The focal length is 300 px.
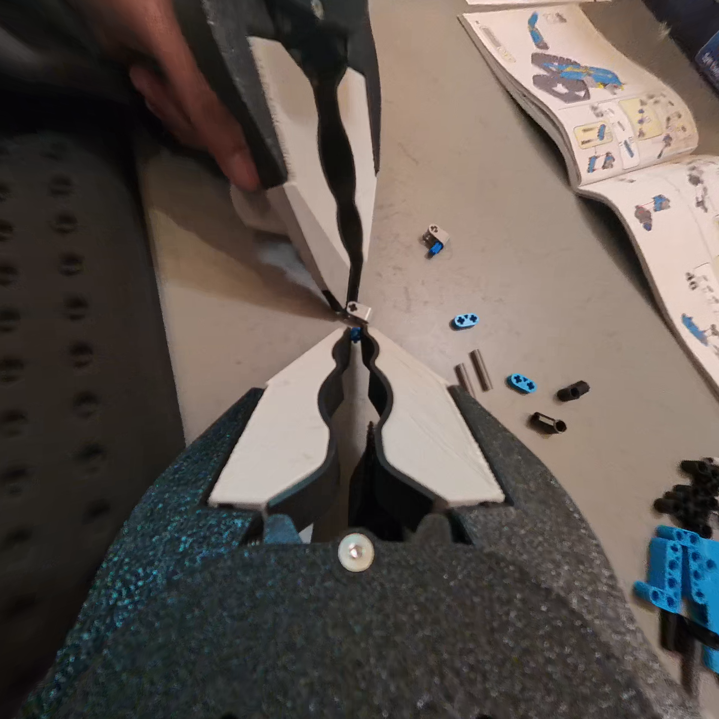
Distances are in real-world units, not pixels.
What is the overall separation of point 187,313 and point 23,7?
0.429 feet

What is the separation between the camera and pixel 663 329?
0.199 metres

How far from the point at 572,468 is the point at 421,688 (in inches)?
6.53

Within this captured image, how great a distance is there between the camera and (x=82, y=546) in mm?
107

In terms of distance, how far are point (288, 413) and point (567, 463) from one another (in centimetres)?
15.9

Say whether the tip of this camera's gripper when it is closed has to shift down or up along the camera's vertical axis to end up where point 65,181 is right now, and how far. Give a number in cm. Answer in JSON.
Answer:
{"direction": "up", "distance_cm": 6.9}

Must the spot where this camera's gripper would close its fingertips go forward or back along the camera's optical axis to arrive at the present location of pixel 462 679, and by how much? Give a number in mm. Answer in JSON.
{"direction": "back", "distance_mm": 113}

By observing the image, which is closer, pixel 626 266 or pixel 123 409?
pixel 123 409

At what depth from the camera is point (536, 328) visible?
7.27 inches

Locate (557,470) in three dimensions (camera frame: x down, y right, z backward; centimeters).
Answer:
(5.9, 10.6, -16.2)

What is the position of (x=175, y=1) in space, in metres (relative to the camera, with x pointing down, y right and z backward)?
(-0.104, -0.053, -0.087)

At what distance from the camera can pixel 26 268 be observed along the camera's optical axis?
129 mm

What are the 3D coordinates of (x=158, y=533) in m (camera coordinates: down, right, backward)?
(0.033, -0.039, -0.058)

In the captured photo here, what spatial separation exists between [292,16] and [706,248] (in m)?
0.290

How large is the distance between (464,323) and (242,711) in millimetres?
168

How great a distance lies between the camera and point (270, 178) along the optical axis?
0.114m

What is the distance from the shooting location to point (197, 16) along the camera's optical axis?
0.086 meters

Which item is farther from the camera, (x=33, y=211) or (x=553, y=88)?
(x=553, y=88)

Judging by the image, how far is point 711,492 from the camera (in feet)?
0.534

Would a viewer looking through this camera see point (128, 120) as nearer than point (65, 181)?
No

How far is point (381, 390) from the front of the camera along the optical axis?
102mm

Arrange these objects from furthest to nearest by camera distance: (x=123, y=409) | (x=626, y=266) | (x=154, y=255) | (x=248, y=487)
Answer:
(x=626, y=266) > (x=154, y=255) > (x=123, y=409) > (x=248, y=487)

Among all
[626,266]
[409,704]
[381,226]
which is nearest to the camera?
[409,704]

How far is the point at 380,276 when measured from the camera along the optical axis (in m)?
0.178

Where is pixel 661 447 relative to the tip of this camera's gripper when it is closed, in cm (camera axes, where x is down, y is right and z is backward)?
(6.6, 17.5, -2.2)

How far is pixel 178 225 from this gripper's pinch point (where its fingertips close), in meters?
0.116

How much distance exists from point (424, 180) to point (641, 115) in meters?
0.185
